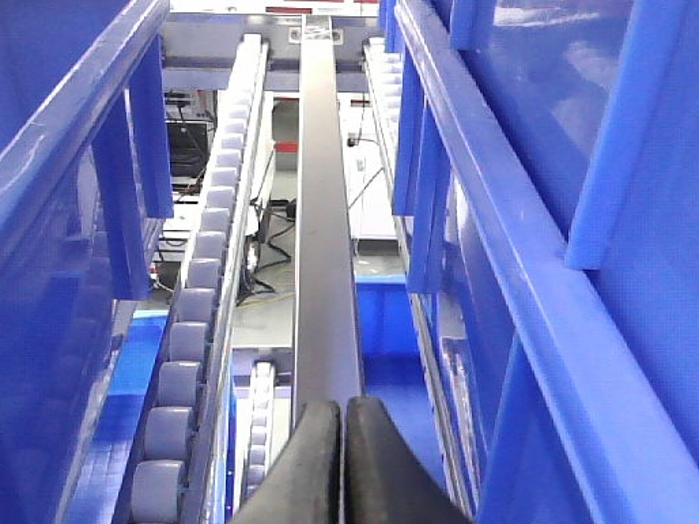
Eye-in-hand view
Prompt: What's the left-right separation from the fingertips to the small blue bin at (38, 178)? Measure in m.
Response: Left: 0.099 m

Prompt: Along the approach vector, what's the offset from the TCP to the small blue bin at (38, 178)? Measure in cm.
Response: 12.3 cm

